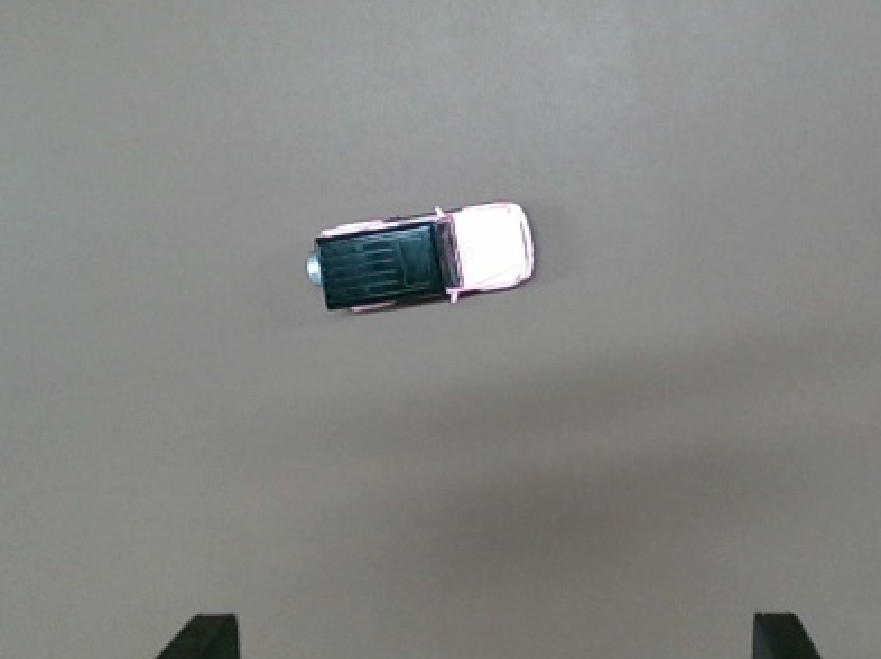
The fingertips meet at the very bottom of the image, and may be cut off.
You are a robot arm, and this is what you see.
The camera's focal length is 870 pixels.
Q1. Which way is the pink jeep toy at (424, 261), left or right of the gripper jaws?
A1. Easy: left.

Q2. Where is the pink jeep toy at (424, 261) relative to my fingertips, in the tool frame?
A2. Shift 2.5 inches left, 2.2 inches up and 13.5 inches forward.

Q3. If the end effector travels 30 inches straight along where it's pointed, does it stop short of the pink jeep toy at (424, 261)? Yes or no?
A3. No

